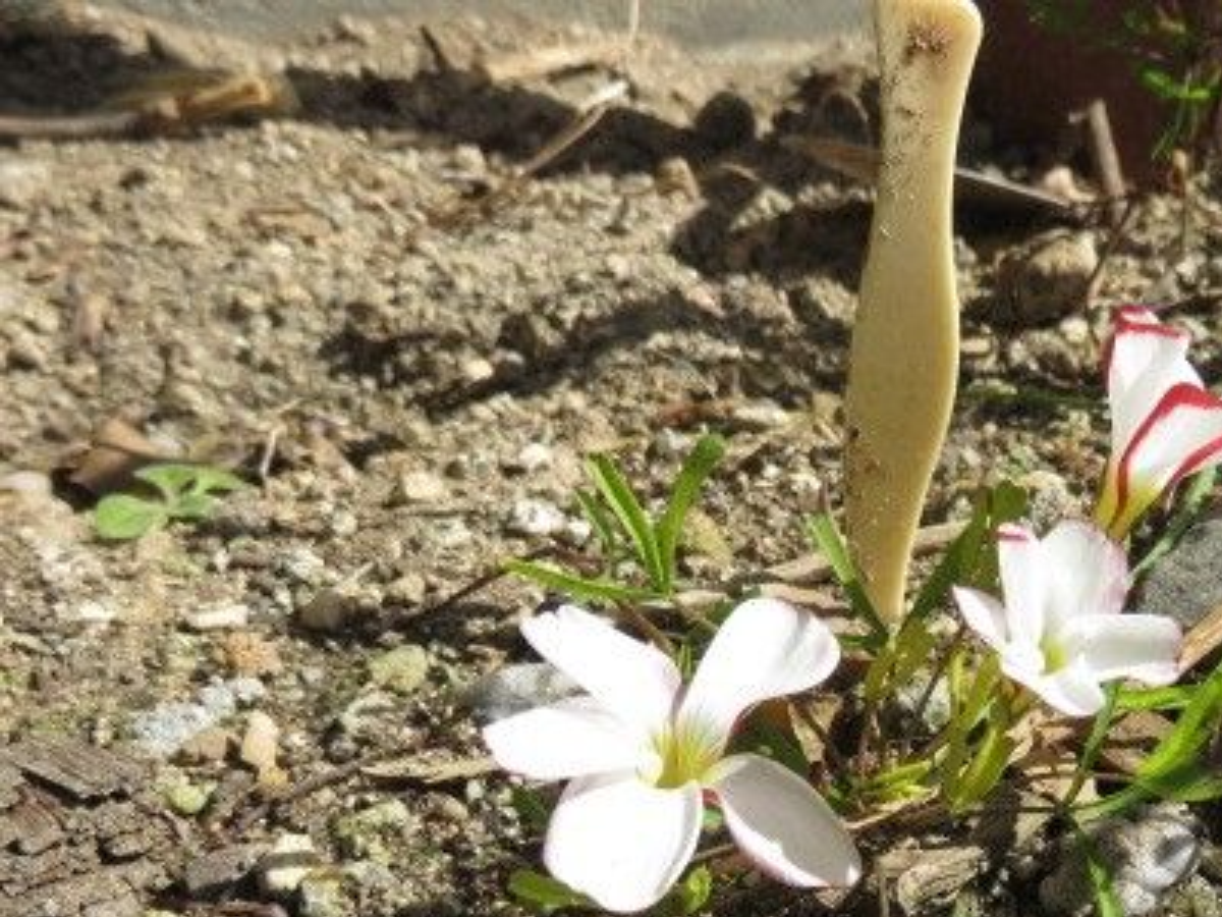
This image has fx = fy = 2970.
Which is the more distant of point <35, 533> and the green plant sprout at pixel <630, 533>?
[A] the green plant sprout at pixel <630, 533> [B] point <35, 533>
[B]
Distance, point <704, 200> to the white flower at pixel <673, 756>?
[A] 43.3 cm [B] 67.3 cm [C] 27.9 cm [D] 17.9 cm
[D]
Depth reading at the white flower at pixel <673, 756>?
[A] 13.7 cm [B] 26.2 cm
[B]
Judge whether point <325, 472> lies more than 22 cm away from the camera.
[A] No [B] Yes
[B]
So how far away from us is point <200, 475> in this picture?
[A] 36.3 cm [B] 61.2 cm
[A]
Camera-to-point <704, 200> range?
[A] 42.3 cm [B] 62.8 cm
[A]
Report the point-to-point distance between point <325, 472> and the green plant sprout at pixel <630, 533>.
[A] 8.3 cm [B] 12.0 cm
[A]
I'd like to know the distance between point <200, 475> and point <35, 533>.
2.1 cm
